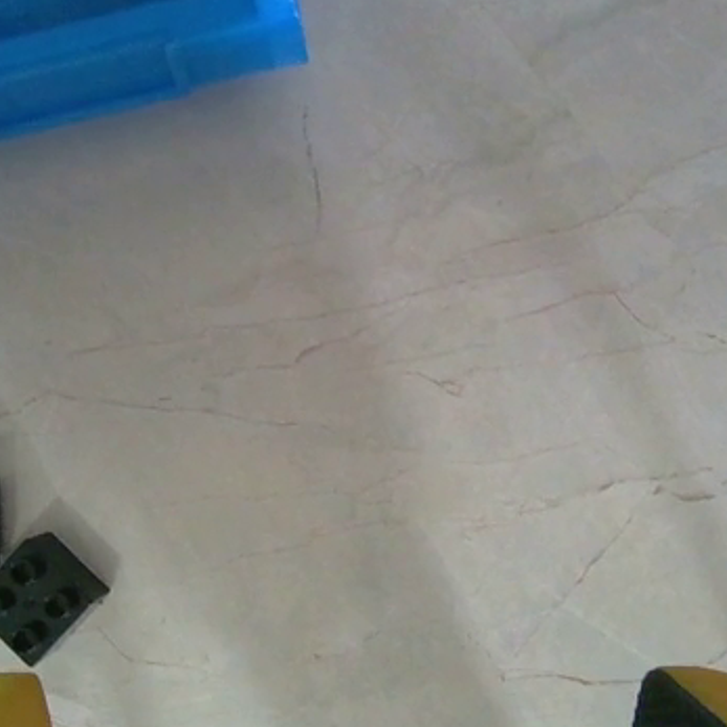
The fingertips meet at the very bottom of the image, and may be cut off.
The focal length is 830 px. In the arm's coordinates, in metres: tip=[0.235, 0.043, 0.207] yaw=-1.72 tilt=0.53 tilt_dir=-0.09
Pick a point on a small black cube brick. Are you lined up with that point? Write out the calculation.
Small black cube brick: pixel (42, 585)
Where the gripper would land: (360, 545)
Error right in the image ≈ -0.107 m
Error up in the image ≈ -0.011 m
Image right, in the arm's axes = (cos(yaw), sin(yaw)) = (cos(-1.72), sin(-1.72)) = (-0.149, -0.989)
Image up, in the arm's axes = (-sin(yaw), cos(yaw)) = (0.989, -0.149)
Move = error right × image right + error up × image up = -0.107 × (-0.149, -0.989) + (-0.011) × (0.989, -0.149) = (0.005, 0.107) m
New position = tip + move = (0.235, 0.043) + (0.005, 0.107) = (0.240, 0.150) m
Length of the move = √(0.005² + 0.107²) = 0.107 m
Lined up (within 0.02 m)? 0.107 ≥ 0.02, so no
